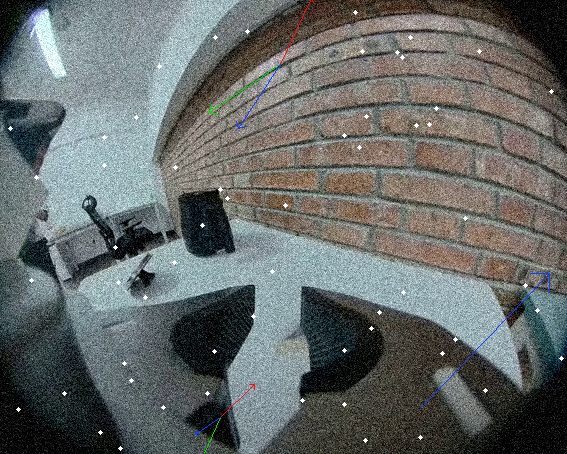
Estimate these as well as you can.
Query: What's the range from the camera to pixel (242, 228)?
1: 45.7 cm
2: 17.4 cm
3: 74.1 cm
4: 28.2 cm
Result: 1
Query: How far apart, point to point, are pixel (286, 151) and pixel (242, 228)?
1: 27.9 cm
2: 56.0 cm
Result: 1
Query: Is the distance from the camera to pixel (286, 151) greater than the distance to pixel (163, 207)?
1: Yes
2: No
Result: 2
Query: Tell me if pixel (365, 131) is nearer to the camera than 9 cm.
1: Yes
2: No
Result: 2
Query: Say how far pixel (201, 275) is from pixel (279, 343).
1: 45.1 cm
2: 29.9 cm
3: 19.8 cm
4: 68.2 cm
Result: 3
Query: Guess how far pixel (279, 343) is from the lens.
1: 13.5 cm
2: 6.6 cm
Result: 1
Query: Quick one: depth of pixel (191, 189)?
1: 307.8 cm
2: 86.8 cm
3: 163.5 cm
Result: 2
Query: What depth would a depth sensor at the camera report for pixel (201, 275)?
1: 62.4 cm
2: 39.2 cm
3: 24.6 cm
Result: 3
